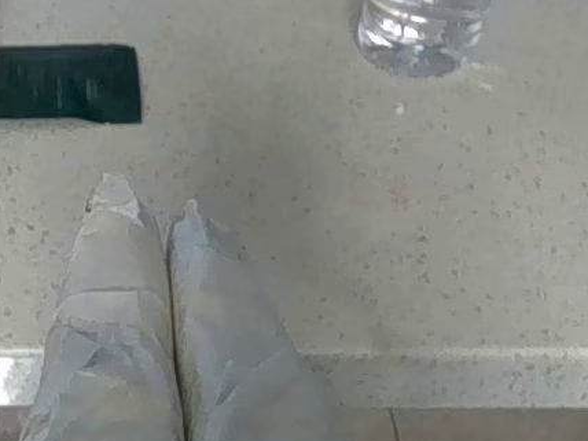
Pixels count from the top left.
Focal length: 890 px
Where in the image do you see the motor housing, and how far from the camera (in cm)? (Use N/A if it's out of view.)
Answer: N/A
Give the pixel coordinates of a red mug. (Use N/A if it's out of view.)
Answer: N/A
